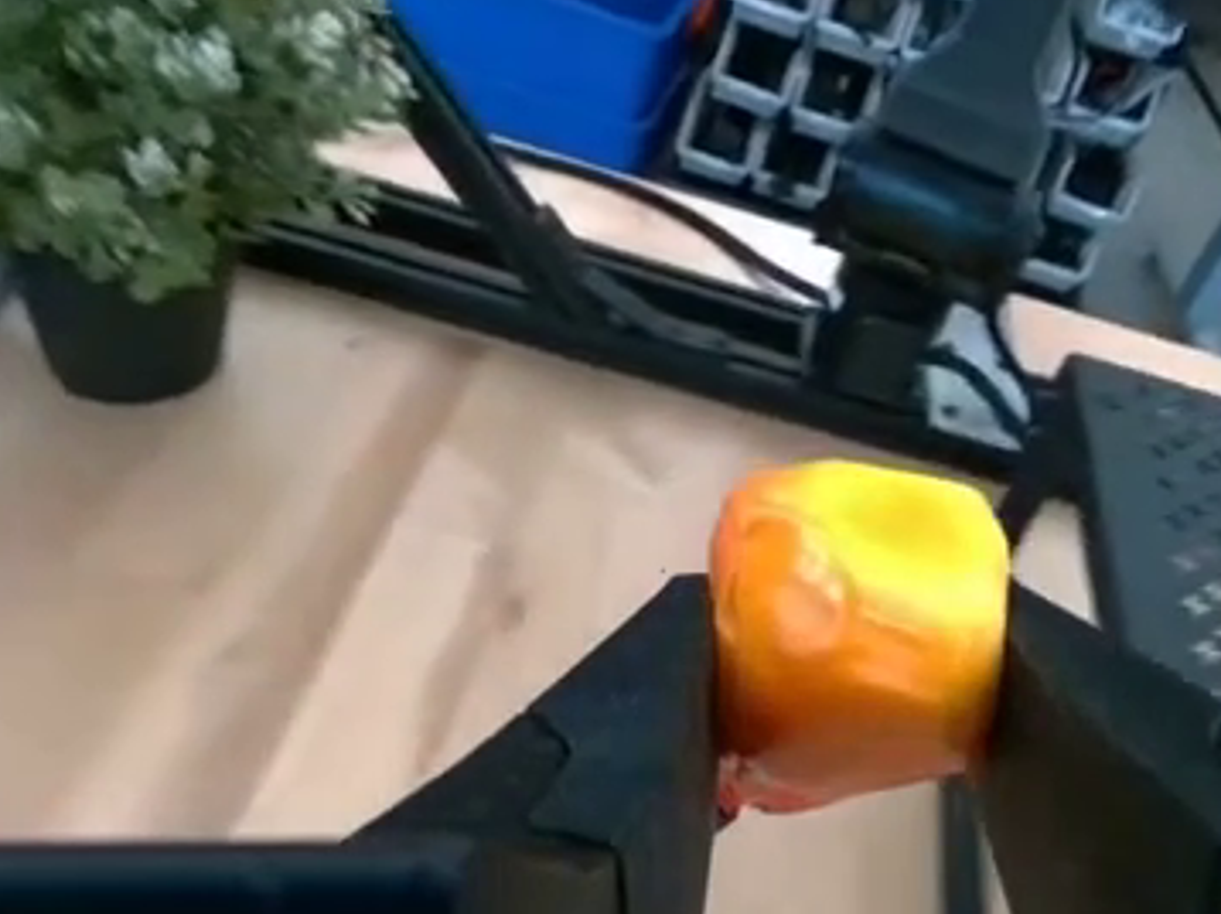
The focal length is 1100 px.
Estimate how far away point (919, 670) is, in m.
0.085
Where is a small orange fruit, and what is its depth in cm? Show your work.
Position in the image: (861, 547)
Endpoints: (859, 465), (859, 792)
Apparent size = 792 - 465 = 327 px
Real size ≈ 2.7 cm
Distance = focal length · real size / apparent size = 1100 · 2.7 / 327 = 9.1 cm
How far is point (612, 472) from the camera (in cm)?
46.8
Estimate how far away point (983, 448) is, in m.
0.514
